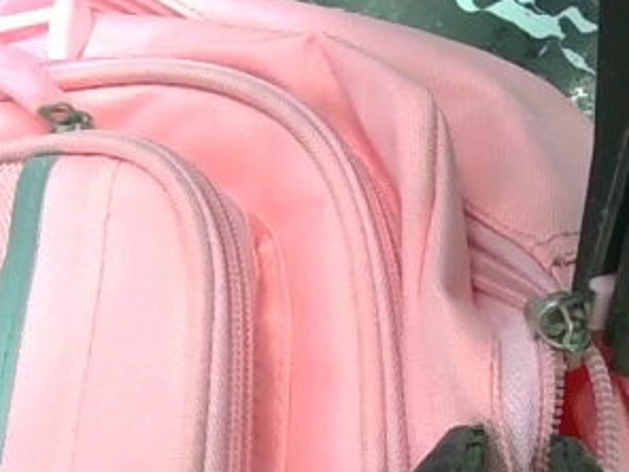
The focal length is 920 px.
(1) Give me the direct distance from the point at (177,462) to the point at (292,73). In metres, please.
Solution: 0.094 metres
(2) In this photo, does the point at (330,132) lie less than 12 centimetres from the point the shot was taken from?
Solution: no
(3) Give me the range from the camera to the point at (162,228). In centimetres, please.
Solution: About 20.2 centimetres.
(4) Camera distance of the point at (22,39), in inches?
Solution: Around 10.5 inches.
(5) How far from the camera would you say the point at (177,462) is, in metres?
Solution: 0.176 metres or so.
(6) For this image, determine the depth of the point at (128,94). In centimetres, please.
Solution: 23.6 centimetres or so.
